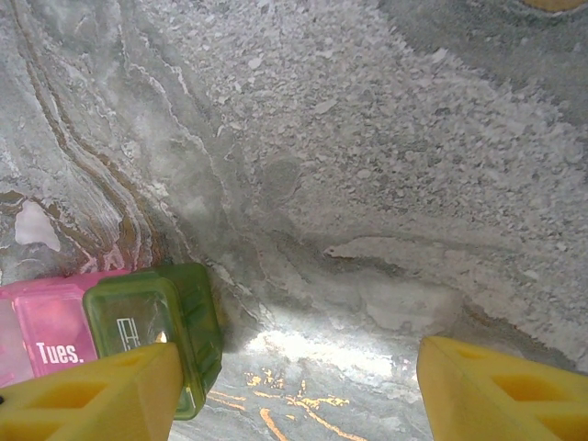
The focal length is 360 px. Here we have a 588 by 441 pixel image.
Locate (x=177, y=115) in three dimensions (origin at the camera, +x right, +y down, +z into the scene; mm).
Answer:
(-35, -32, 107)

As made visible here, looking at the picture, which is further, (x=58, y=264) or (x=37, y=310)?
(x=58, y=264)

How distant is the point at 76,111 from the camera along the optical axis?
0.383 ft

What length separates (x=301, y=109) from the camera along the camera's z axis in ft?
0.317

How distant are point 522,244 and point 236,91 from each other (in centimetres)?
8.5

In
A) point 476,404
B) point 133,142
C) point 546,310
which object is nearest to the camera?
point 476,404

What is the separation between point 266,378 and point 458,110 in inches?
3.80

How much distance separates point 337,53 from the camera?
0.091 m

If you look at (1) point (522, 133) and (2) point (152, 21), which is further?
(2) point (152, 21)

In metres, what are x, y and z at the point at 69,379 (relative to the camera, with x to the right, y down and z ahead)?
(-0.045, 0.032, 0.071)

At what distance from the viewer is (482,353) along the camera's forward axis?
0.260 feet

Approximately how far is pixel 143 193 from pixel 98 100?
0.107ft

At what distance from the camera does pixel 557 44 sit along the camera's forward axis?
0.078m

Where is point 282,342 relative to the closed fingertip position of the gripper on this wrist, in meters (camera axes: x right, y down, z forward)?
(-0.005, 0.002, 0.019)

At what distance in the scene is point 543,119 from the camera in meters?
0.082

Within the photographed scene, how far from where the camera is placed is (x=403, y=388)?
0.340 ft

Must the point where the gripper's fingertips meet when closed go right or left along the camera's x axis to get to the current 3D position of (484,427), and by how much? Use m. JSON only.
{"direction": "right", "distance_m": 0.033}

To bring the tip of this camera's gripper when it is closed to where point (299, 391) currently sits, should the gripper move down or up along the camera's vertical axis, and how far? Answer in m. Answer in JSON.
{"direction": "down", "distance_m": 0.019}

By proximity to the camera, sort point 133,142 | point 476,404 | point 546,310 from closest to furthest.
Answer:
point 476,404, point 546,310, point 133,142

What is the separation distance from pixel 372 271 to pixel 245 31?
0.074m

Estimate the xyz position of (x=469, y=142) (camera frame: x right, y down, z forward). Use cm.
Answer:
(4.2, -1.9, 8.7)

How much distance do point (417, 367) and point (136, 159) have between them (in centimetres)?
10.3

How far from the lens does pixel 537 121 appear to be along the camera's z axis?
82mm

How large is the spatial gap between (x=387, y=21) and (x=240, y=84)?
0.041m

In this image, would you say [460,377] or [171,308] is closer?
[460,377]

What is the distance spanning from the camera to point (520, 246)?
0.289 feet

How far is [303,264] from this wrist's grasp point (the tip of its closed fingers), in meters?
0.026
